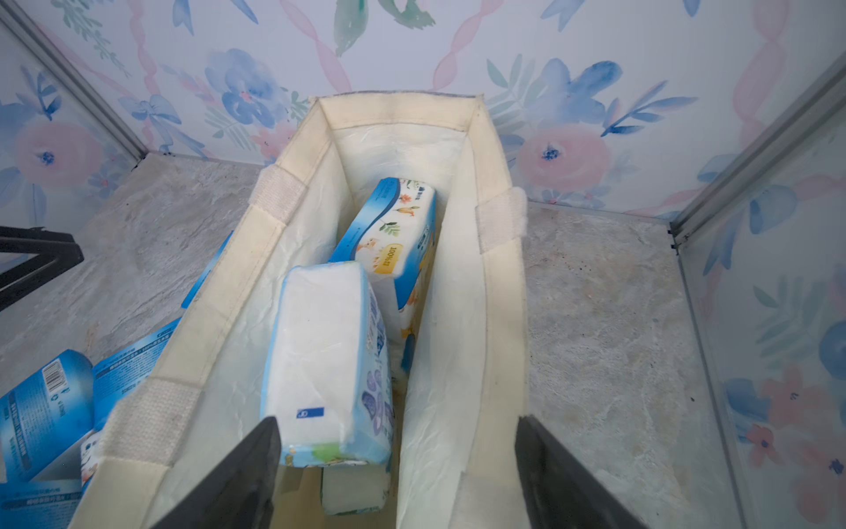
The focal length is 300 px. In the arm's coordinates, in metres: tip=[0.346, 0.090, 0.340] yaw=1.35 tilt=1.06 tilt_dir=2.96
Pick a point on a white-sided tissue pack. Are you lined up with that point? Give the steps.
White-sided tissue pack: pixel (327, 399)
Spot straight below the gripper: (417, 456)
Gap right in the image: about -0.044 m
Gap up in the image: about 0.020 m
Image right, in the arm's axes = (cos(yaw), sin(yaw)) = (cos(1.35), sin(1.35)) = (0.219, 0.976)
Image up, in the arm's axes = (-sin(yaw), cos(yaw)) = (-0.976, 0.219)
Move = gap right * image right + gap up * image up = -0.044 * (0.219, 0.976) + 0.020 * (-0.976, 0.219) = (-0.029, -0.039) m
Target = tip + move = (0.346, 0.090) + (-0.029, -0.039) = (0.317, 0.051) m
Length of the move = sqrt((-0.029)^2 + (-0.039)^2) = 0.049 m
Lined up (within 0.02 m)? 0.049 >= 0.02, so no
